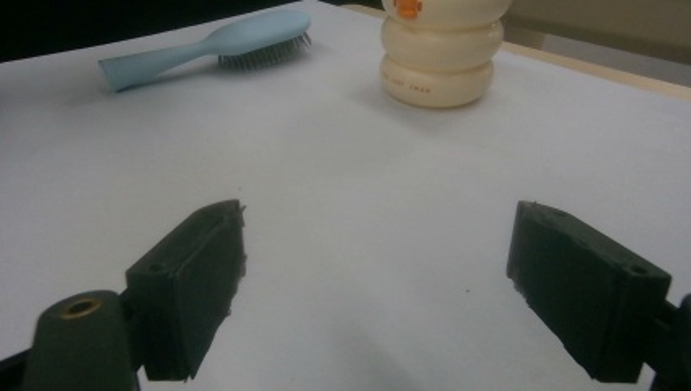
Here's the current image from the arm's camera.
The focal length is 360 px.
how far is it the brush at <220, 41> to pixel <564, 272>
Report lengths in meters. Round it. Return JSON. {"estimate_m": 0.39}
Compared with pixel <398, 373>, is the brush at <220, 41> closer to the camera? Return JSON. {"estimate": false}
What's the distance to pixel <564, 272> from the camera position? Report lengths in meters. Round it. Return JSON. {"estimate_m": 0.08}
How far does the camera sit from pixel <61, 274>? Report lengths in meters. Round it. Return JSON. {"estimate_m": 0.19}
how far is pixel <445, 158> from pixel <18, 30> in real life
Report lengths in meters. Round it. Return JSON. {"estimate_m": 0.57}
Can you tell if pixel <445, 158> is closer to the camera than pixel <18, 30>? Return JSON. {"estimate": true}
